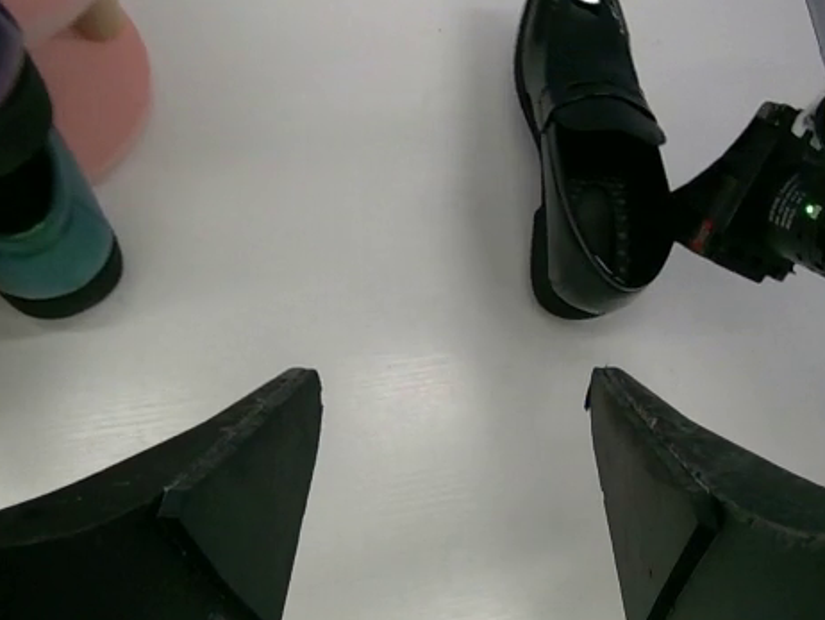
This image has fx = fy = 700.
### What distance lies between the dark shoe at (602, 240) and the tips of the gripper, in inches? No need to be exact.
14 inches

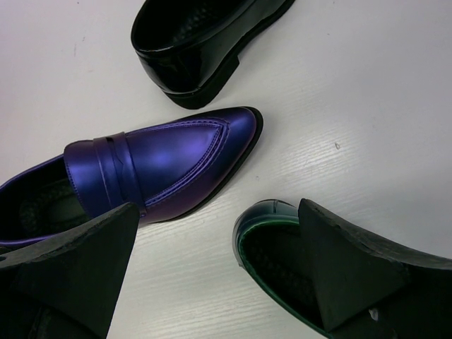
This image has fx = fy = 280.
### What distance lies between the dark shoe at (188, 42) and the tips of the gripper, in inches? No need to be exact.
6 inches

